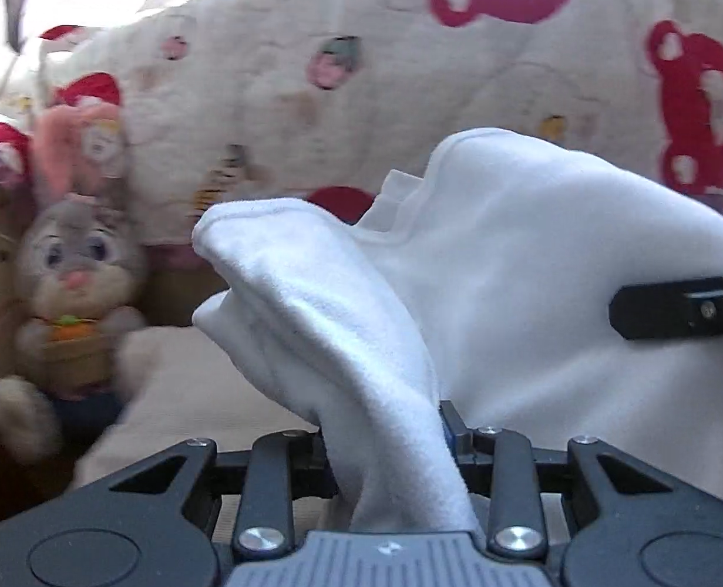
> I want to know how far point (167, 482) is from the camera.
83 mm
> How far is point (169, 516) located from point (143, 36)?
745 mm
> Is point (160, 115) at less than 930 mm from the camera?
yes
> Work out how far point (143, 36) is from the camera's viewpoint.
553 mm
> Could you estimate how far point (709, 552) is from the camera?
42 mm
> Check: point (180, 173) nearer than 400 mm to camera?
no
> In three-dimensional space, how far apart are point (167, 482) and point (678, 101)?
673 mm
